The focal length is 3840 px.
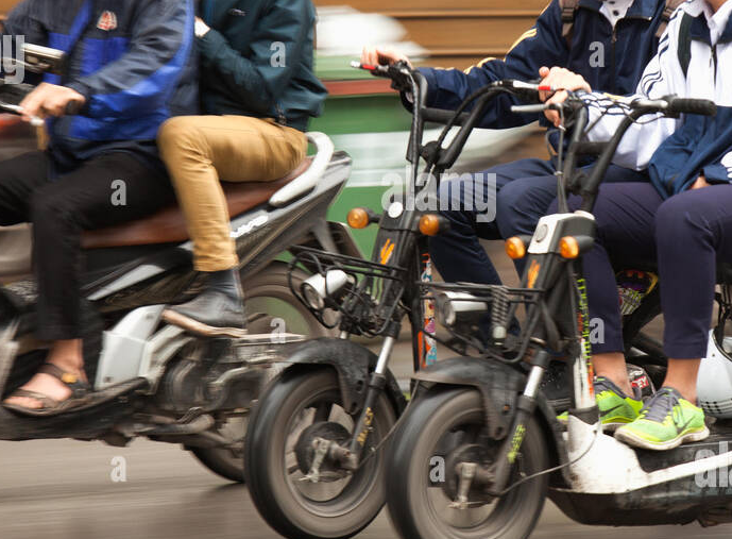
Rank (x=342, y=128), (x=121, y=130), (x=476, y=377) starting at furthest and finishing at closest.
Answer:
(x=342, y=128)
(x=121, y=130)
(x=476, y=377)

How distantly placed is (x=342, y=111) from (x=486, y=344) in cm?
862

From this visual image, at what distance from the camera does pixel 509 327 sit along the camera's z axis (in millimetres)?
10832

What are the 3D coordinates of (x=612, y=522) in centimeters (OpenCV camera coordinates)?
(71, 73, 1102)

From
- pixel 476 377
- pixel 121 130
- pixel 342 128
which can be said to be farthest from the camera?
pixel 342 128

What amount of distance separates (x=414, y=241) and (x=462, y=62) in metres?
16.4

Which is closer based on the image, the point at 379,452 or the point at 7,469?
the point at 379,452

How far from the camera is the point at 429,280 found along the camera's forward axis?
11.8 meters

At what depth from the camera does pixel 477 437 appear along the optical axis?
421 inches

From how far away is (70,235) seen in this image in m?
12.2

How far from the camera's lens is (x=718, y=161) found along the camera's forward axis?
37.5 ft

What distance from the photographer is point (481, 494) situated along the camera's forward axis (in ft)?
35.1

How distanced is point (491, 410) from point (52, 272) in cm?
210

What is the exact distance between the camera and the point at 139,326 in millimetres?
12494

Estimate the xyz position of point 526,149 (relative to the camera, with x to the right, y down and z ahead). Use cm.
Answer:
(104, -78, 2490)

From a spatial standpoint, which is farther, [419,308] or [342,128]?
[342,128]

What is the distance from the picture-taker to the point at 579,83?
1107 cm

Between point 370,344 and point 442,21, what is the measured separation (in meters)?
10.8

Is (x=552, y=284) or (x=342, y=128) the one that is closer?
(x=552, y=284)

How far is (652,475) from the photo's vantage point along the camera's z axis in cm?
1087

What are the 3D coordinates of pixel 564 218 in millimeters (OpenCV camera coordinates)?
(560, -144, 10819)

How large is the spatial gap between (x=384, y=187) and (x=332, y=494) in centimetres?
809

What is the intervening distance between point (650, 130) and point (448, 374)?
1.81m
